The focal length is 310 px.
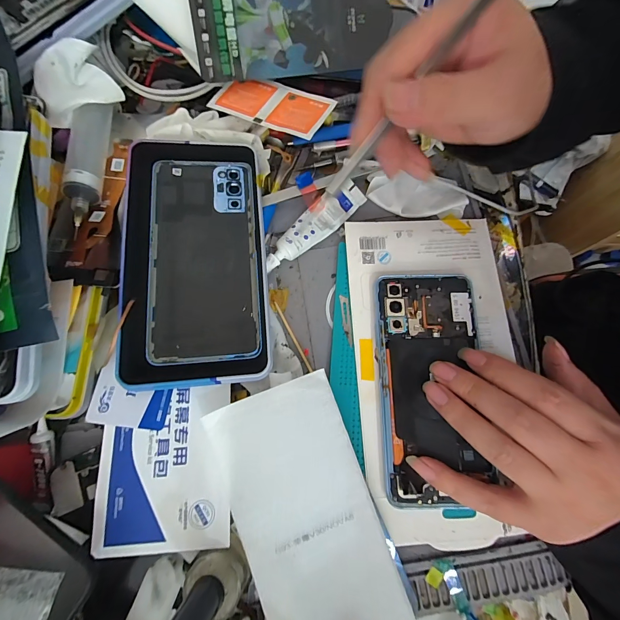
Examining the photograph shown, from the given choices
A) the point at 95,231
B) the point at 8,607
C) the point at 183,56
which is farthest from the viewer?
the point at 183,56

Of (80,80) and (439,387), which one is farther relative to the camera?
(80,80)

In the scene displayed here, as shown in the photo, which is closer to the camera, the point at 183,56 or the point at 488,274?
the point at 488,274

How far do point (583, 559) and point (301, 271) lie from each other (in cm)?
25.5

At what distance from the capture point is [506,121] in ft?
0.554

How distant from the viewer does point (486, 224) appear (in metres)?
0.262

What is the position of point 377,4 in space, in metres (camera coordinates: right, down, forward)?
(0.057, -0.256, 0.262)

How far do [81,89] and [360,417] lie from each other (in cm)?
33.4

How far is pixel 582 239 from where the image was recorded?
0.800m

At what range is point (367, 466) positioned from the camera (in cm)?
21.8

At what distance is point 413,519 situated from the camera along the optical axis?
0.680ft

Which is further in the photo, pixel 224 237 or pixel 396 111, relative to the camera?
pixel 224 237

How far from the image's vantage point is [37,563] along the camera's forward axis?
0.164m

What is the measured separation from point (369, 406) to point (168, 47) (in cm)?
34.6

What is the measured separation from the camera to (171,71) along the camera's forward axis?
0.304 metres

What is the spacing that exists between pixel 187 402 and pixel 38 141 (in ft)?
0.647

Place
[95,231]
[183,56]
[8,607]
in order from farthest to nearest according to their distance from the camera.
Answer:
[183,56] → [95,231] → [8,607]

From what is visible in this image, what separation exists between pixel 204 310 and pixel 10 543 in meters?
0.165

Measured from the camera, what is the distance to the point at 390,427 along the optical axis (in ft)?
0.711

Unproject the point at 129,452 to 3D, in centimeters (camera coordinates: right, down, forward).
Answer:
(-11.6, 9.1, 20.1)

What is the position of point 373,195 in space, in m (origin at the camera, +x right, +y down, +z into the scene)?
(0.055, -0.099, 0.271)

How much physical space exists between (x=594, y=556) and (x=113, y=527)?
282 millimetres

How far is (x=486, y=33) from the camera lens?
15.4 centimetres
